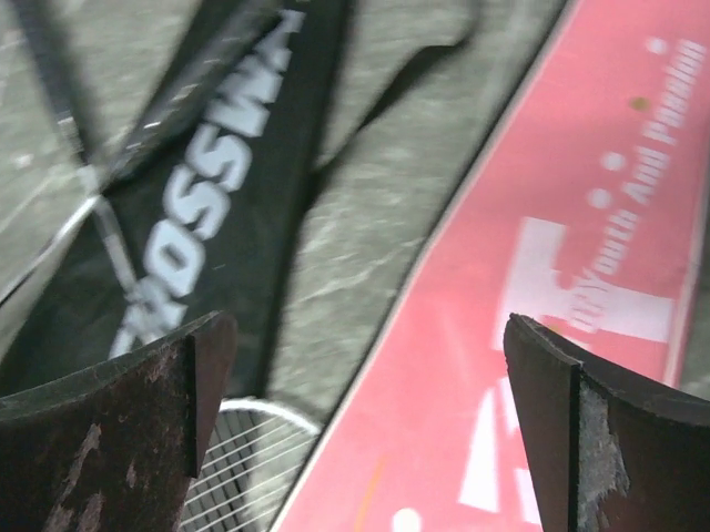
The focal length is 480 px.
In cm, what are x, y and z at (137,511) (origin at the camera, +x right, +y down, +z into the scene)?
(-4.1, 4.7, 9.4)

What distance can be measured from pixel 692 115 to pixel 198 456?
32.5 centimetres

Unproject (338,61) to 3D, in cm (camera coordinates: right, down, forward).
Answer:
(-1.2, -15.8, 37.3)

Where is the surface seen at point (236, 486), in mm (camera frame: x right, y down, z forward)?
(-82, 154, 342)

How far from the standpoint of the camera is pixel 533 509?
0.851 ft

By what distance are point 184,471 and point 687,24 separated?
0.36 metres

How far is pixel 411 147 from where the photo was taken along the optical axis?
1.135 ft

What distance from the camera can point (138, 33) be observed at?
1.408 ft

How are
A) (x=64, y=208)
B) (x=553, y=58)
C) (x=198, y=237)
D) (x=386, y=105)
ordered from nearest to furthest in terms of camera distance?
(x=553, y=58)
(x=386, y=105)
(x=198, y=237)
(x=64, y=208)

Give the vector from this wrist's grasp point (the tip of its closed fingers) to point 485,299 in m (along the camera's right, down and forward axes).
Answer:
(0.074, 0.002, 0.136)

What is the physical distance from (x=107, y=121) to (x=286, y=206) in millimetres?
192

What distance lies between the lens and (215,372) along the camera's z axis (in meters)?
0.14

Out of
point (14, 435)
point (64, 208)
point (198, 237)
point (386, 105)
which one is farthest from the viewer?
point (64, 208)

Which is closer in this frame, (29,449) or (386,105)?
(29,449)

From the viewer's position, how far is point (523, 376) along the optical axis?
0.12 meters

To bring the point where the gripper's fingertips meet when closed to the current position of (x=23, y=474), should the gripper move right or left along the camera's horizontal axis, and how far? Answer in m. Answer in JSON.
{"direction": "left", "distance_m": 0.048}

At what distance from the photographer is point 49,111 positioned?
0.44 m

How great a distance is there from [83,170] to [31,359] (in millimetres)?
162

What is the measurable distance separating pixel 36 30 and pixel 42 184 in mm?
151

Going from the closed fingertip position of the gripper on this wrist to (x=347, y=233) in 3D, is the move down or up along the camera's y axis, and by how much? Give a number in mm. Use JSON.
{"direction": "up", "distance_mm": 42}

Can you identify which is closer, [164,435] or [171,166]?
[164,435]

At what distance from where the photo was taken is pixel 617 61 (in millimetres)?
292

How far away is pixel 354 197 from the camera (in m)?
0.35

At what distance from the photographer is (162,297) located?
1.261ft

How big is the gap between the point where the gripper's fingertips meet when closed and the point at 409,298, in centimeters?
14.3

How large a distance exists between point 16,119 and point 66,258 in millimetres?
147

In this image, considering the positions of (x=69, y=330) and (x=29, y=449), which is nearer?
(x=29, y=449)
